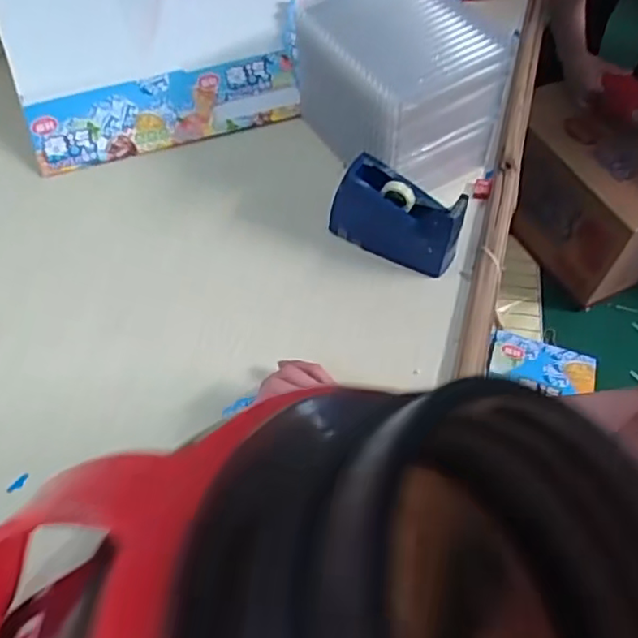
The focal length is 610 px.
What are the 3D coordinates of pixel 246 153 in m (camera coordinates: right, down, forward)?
(-0.090, -0.206, 0.763)

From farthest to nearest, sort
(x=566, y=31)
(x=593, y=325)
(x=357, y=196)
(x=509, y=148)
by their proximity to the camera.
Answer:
(x=593, y=325) > (x=566, y=31) > (x=509, y=148) > (x=357, y=196)

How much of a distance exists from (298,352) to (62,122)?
0.415m

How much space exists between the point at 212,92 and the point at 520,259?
2.972 feet

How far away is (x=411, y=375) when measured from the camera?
590 mm

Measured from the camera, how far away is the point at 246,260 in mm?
661

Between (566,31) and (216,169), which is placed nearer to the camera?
(216,169)

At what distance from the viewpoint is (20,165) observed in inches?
28.72

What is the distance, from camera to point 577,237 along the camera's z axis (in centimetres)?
124.3

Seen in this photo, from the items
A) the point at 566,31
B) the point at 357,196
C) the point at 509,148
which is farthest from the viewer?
the point at 566,31

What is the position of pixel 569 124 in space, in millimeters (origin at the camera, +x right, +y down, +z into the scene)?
(511, -396, 1251)

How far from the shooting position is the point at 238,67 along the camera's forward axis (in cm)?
76.0

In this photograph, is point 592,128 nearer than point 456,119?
No

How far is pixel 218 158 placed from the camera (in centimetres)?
75.7

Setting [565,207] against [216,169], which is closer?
[216,169]

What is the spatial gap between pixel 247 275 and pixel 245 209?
114 millimetres

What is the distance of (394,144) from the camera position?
0.613 m

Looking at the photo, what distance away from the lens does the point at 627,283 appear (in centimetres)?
133.0

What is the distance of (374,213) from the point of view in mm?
625

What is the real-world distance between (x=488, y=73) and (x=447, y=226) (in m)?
0.157

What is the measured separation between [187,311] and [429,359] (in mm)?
247

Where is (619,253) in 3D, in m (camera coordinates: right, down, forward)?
(0.595, -0.129, 1.213)

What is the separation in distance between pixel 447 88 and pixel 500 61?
67mm
